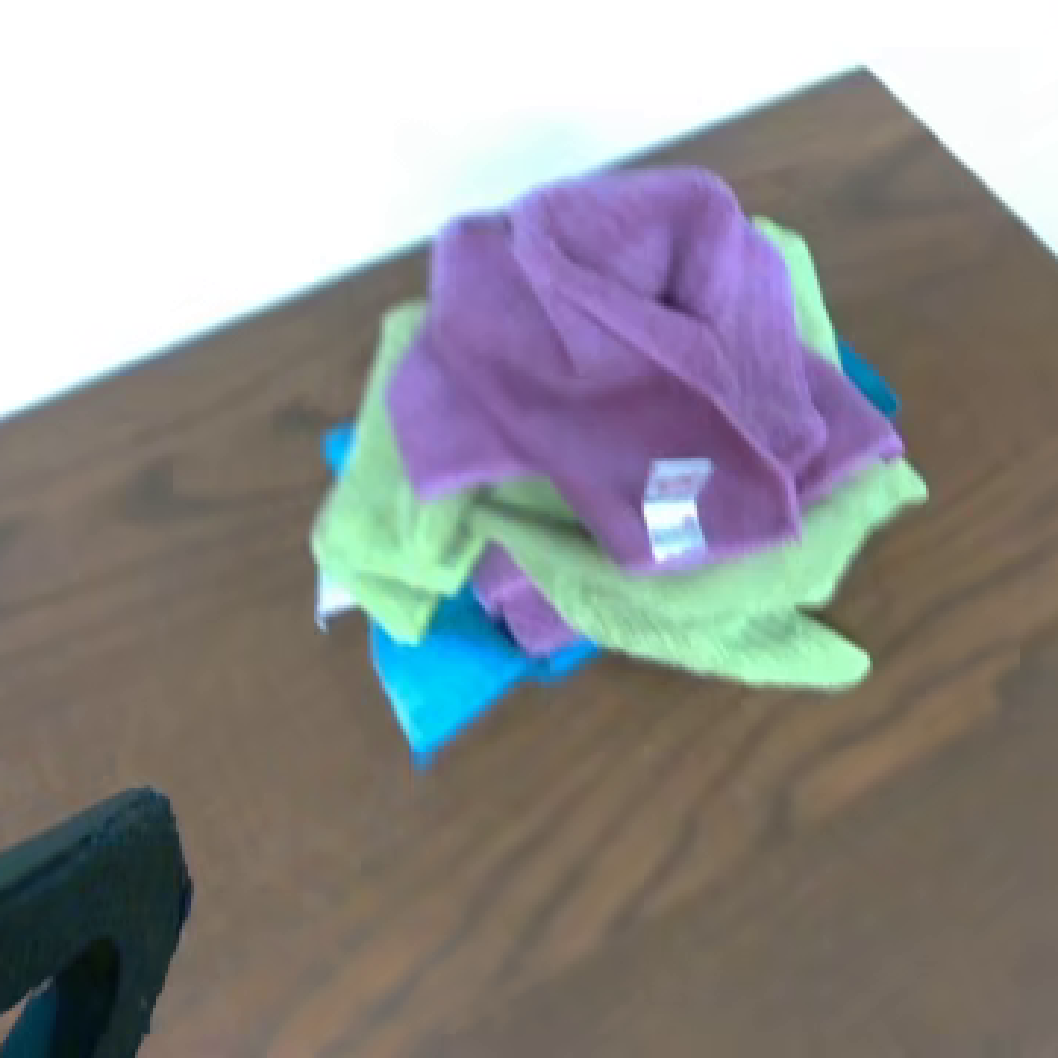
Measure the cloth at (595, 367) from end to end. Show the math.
Physical size: about 14.5 cm
Endpoints: (497, 215), (719, 558)
Size in pixels = sqrt((719 - 497)^2 + (558 - 215)^2) = 409 px
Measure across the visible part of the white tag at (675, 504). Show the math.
Physical size: about 3.5 cm
Endpoints: (669, 560), (680, 458)
Size in pixels = sqrt((680 - 669)^2 + (560 - 458)^2) = 103 px
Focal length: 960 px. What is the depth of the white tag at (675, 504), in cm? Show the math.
Depth = focal length * physical size / size in pixels = 960 * 3.5 / 103 = 32.6 cm
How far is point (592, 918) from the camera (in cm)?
35.2
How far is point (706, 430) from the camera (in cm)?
32.5
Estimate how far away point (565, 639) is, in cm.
37.8
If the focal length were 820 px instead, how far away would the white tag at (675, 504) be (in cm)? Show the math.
Depth = focal length * physical size / size in pixels = 820 * 3.5 / 103 = 27.9 cm
